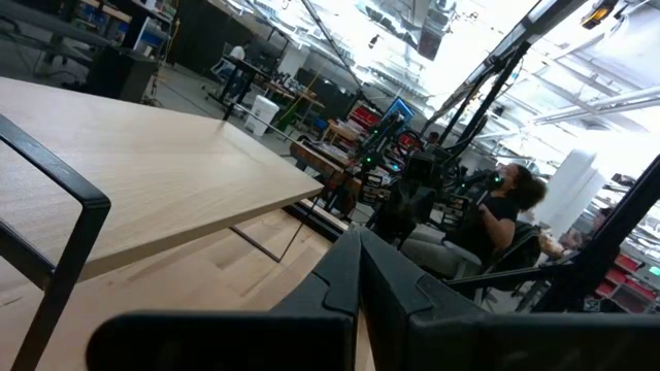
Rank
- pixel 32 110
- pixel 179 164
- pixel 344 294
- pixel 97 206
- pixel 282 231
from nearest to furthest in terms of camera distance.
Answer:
1. pixel 344 294
2. pixel 97 206
3. pixel 32 110
4. pixel 179 164
5. pixel 282 231

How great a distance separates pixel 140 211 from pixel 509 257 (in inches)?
90.18

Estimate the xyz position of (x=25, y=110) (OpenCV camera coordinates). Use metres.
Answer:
(-0.203, -0.051, 0.219)

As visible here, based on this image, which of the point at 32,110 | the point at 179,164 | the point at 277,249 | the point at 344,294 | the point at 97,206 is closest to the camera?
the point at 344,294

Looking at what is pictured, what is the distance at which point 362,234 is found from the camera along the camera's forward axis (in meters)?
0.101

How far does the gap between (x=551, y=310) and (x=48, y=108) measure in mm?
850

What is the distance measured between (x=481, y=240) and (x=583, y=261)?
4.866 feet

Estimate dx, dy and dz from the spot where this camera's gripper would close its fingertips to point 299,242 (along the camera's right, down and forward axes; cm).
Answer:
(-7.4, 8.8, 54.6)

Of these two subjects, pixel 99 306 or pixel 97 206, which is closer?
pixel 97 206

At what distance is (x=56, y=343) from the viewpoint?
0.248 meters

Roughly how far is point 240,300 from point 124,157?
23.7 centimetres

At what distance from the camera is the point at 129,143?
26.3cm

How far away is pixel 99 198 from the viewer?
0.130m

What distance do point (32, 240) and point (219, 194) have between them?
14.3 cm

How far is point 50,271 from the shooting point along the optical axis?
131 mm

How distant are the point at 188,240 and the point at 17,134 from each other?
0.320ft

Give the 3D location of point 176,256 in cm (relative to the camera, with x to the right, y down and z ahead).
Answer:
(-19.4, 8.5, 41.5)

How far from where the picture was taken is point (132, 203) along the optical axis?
0.639 feet

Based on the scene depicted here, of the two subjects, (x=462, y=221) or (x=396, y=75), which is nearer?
(x=462, y=221)

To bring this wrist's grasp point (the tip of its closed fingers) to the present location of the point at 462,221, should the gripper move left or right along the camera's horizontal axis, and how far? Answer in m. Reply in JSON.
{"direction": "right", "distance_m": 0.220}

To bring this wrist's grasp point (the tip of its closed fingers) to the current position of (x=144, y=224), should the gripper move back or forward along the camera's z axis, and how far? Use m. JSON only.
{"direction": "forward", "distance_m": 0.074}

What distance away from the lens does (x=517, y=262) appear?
2.094 m

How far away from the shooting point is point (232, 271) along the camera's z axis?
452mm

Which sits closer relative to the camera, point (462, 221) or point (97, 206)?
point (97, 206)

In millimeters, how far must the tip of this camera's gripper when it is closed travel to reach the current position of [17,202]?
155

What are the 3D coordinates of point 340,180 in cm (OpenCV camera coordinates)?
(4.7, -4.0, 181.4)

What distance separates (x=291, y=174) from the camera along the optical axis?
45.6 cm
